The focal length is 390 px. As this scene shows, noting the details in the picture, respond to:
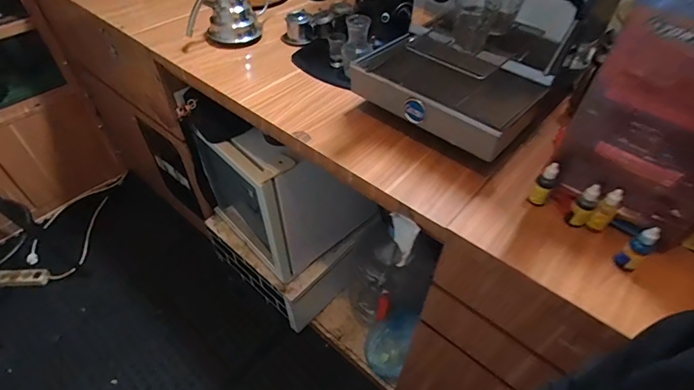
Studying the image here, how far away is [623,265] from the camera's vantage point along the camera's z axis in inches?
23.26

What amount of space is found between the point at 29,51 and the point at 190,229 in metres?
0.998

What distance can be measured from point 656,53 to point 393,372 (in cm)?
108.3

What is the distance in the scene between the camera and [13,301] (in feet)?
5.280

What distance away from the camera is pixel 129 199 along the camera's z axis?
2.018 metres

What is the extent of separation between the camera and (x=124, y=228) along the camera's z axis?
6.133 ft

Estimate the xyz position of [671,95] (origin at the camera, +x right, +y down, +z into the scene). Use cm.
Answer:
(40.8, -12.6, 49.6)

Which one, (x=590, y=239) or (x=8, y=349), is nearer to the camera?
(x=590, y=239)

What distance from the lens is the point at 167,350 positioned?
1505 millimetres

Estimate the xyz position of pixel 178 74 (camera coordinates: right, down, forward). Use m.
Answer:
(-0.432, -0.311, 1.014)

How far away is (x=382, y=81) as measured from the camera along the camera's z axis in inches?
29.70

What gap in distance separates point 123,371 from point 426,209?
1391mm

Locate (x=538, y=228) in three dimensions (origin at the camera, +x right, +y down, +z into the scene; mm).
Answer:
(316, 56, 650)

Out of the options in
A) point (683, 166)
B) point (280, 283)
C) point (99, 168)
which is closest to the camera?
point (683, 166)

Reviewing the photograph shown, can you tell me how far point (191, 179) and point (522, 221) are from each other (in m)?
1.179

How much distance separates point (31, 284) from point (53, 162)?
1.882 ft

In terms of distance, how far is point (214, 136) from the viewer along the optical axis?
110.6cm

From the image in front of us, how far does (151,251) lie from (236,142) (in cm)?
96.4

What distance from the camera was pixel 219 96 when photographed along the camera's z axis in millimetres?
933

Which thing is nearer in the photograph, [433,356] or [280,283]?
[433,356]

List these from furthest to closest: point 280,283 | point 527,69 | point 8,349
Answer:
point 8,349 > point 280,283 > point 527,69

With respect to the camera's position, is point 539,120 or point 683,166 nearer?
point 683,166

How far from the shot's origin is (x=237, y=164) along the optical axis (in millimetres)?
1052
